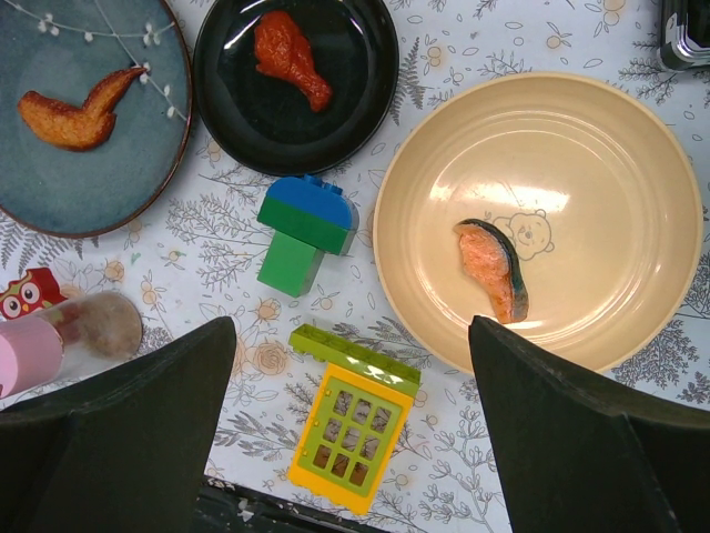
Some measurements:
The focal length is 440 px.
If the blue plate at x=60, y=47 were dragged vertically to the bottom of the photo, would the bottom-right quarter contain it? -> no
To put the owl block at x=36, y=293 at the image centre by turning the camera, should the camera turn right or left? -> left
